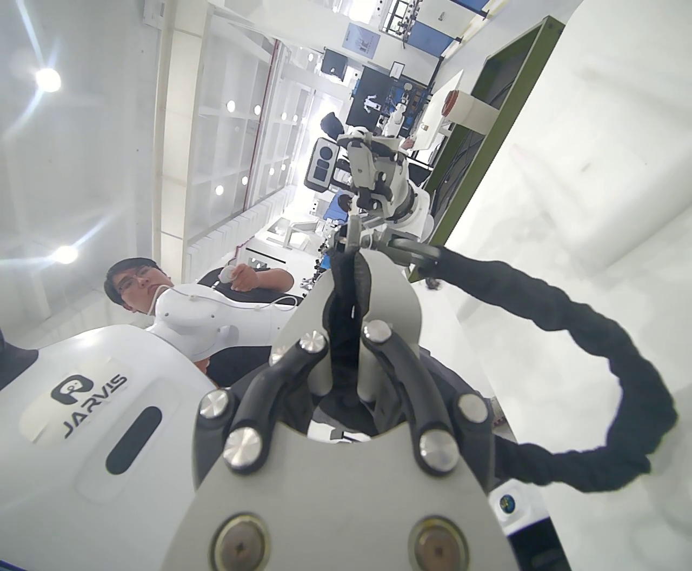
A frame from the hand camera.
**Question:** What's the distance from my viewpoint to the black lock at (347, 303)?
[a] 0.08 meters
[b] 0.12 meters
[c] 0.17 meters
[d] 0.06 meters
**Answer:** b

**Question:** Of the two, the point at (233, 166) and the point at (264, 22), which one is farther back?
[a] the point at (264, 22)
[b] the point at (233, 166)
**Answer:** b

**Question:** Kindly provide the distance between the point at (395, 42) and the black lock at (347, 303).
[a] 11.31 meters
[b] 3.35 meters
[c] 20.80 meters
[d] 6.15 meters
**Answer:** d

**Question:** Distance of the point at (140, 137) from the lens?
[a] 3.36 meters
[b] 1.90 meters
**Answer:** a

